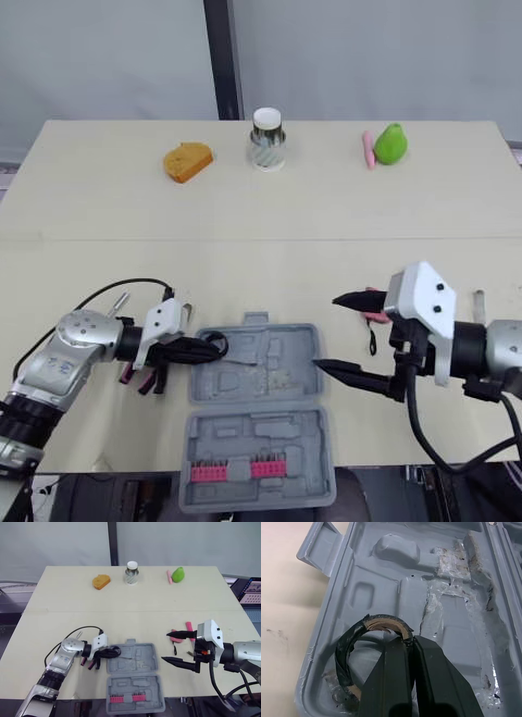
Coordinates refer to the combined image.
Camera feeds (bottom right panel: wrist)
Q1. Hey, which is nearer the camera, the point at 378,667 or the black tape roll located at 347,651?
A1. The point at 378,667.

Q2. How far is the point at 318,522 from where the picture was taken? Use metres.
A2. About 0.126 m.

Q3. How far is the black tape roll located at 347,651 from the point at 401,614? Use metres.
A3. About 0.043 m.

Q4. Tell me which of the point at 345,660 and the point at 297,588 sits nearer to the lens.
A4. The point at 345,660.

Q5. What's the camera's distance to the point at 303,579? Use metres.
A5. About 0.141 m.

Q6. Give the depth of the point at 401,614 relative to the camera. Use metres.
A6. About 0.124 m.

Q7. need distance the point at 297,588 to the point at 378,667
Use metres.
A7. About 0.094 m.

